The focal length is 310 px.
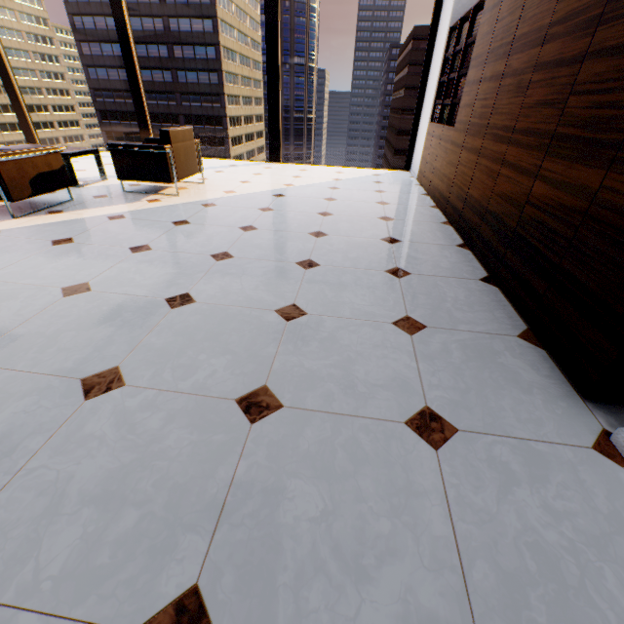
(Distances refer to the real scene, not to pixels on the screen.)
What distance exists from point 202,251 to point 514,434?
2.57 meters

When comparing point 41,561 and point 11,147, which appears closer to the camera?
point 41,561

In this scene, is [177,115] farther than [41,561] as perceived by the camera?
Yes

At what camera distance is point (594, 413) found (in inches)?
55.9

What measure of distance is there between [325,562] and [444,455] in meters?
0.59

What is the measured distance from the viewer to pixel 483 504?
42.2 inches

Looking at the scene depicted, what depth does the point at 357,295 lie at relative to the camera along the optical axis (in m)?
2.22

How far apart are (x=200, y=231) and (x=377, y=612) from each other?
3155 mm

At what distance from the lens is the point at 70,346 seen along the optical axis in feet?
5.45

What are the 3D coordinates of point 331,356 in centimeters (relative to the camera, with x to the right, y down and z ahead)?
(10, 24, 168)

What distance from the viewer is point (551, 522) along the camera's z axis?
1.03m

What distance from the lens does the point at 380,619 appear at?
82 centimetres

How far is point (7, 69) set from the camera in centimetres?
677

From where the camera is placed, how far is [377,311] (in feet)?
6.77

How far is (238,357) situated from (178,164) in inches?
147

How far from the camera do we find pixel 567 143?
177 centimetres

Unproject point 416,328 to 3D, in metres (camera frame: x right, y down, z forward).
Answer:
(0.65, 0.10, 1.92)

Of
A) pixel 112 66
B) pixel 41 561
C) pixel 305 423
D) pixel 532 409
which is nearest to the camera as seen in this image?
pixel 41 561

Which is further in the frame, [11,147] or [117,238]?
[11,147]

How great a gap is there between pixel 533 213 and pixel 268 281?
6.05ft

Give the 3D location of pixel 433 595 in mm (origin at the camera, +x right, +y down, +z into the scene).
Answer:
(337, 785, 865)

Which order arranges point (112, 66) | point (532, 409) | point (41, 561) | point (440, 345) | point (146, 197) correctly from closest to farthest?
point (41, 561)
point (532, 409)
point (440, 345)
point (146, 197)
point (112, 66)

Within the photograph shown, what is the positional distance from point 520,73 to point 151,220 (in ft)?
11.8
